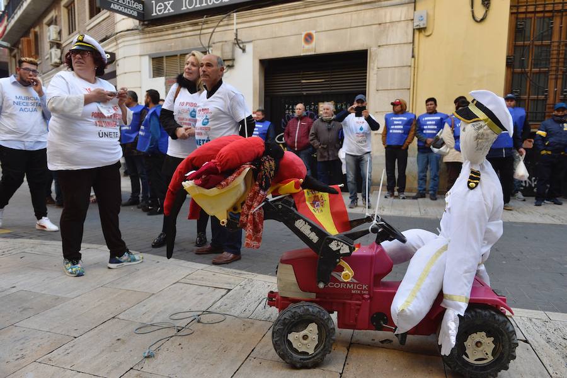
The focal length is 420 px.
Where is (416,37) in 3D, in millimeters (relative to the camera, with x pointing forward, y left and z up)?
(9273, -2908, 3322)

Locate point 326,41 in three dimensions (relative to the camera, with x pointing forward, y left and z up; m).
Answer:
(10.23, -1.04, 3.56)

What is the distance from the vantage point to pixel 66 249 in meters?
3.77

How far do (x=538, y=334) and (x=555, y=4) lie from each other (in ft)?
28.1

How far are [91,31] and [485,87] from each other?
14.6 metres

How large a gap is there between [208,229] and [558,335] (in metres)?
4.34

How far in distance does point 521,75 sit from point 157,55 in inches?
398

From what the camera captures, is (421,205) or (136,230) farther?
(421,205)

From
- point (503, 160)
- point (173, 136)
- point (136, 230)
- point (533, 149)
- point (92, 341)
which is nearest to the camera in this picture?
point (92, 341)

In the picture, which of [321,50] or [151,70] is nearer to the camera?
[321,50]

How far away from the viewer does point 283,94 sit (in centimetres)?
1159

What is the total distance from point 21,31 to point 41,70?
529 cm

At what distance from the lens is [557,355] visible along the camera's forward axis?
8.10 feet

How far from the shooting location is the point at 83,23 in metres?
17.5

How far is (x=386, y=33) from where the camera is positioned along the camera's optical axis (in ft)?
31.3

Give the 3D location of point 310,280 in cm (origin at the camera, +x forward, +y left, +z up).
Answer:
(241, -15, -52)

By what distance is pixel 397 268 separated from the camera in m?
4.11

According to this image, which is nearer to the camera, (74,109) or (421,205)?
(74,109)

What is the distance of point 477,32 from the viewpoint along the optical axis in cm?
877

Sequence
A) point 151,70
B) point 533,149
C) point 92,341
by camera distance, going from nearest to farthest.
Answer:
point 92,341 → point 533,149 → point 151,70

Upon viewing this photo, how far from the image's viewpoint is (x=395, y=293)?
2.31 m

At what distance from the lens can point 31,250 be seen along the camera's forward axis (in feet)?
14.8

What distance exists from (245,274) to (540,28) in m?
8.67
